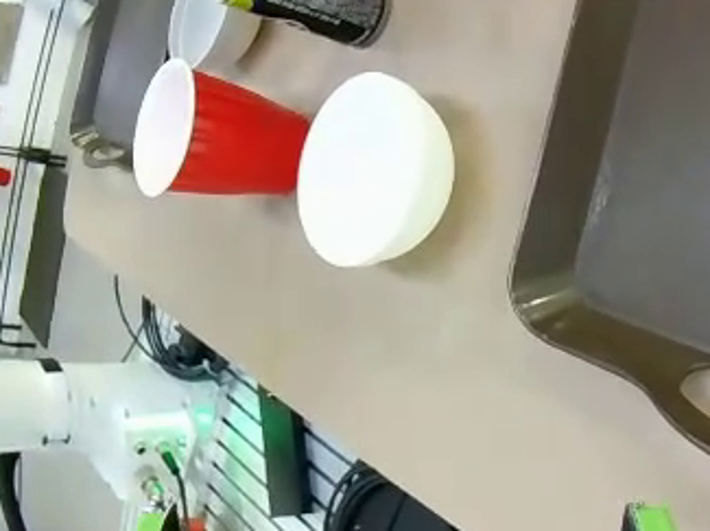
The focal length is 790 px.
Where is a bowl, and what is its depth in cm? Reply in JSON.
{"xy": [379, 154], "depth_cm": 44.1}
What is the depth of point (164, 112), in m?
0.52
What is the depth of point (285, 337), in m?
0.58
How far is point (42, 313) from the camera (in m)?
4.77
